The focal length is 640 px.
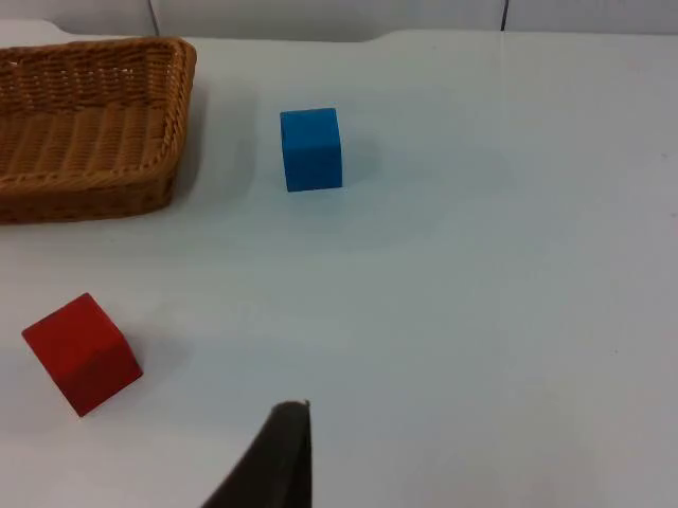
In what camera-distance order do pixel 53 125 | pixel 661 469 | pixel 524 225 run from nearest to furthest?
pixel 661 469, pixel 524 225, pixel 53 125

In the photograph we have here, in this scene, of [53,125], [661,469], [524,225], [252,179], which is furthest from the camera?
[53,125]

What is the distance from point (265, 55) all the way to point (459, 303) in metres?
0.381

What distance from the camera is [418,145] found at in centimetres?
59.6

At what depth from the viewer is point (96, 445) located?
421mm

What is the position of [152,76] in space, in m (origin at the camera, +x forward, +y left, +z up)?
(0.619, 0.177, 0.187)

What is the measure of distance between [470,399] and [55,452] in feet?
0.890

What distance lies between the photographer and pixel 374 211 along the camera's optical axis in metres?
0.545

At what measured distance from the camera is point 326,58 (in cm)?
69.3

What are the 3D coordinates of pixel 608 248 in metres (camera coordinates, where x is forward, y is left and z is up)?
(0.507, -0.211, 0.019)

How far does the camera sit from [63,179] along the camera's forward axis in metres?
0.491

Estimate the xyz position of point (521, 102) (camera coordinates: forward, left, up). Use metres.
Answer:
(0.630, -0.178, 0.166)

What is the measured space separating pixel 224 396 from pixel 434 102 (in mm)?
364

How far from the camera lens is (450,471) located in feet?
1.305

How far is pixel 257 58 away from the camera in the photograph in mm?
699

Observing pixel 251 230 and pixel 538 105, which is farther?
pixel 538 105

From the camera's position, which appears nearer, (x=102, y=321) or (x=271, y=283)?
(x=102, y=321)

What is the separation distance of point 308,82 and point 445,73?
0.141 meters

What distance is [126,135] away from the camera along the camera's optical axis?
0.604 metres

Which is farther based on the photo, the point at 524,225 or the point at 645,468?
the point at 524,225

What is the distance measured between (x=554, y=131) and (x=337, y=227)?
229mm

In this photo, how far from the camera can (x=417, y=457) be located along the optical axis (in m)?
0.404

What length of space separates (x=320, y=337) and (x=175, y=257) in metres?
0.144
